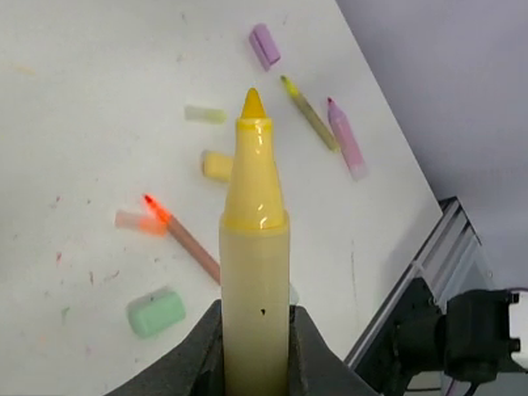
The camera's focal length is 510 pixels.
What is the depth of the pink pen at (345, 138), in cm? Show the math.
Physical size ≈ 10.3 cm
Edge pixels: (329, 97), (361, 178)
Size in pixels = √((361 - 329)² + (178 - 97)²) = 87 px
Distance = focal length · physical size / size in pixels = 510 · 10.3 / 87 = 60.4 cm
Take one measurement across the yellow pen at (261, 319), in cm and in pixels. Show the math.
Physical size ≈ 1.4 cm
Edge pixels: (223, 319), (288, 319)
Size in pixels = 288 - 223 = 65 px
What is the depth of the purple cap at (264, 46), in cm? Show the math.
Physical size ≈ 4.4 cm
Edge pixels: (254, 26), (273, 65)
Size in pixels = √((273 - 254)² + (65 - 26)²) = 43 px
Distance = focal length · physical size / size in pixels = 510 · 4.4 / 43 = 52.2 cm
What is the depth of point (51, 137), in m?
0.370
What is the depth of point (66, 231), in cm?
36.4
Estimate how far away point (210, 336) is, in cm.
11.5
